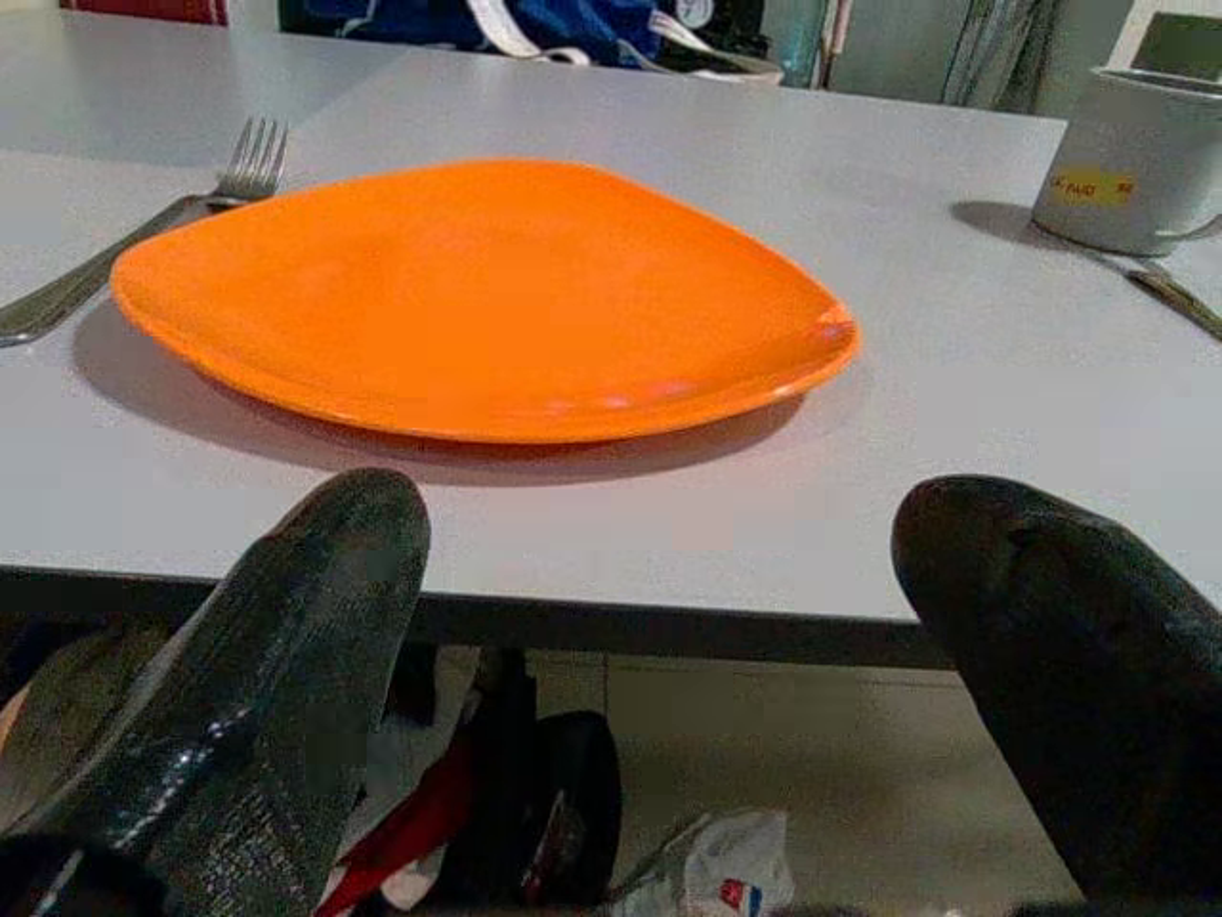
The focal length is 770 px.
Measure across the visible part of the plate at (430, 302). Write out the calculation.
Physical size ~ 22.5 cm
Edges: (117, 302), (842, 302)
Apparent size = 842 - 117 = 725 px
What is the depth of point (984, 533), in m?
0.084
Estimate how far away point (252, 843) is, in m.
0.059
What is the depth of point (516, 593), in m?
0.165
